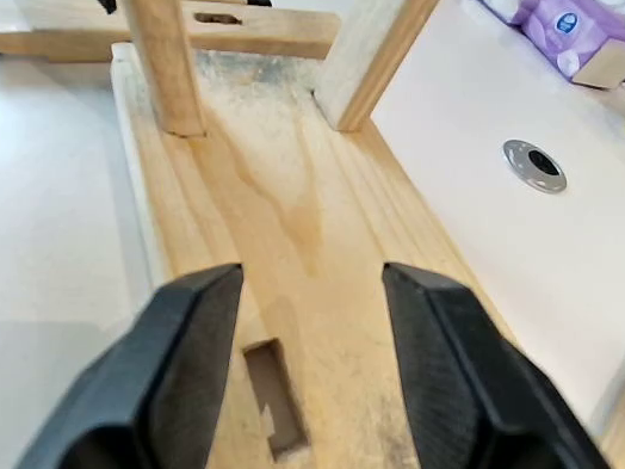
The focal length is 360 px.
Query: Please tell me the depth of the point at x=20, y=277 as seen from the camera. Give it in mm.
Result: 131
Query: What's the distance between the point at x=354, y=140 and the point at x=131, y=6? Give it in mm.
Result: 120
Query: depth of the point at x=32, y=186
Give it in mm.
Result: 154
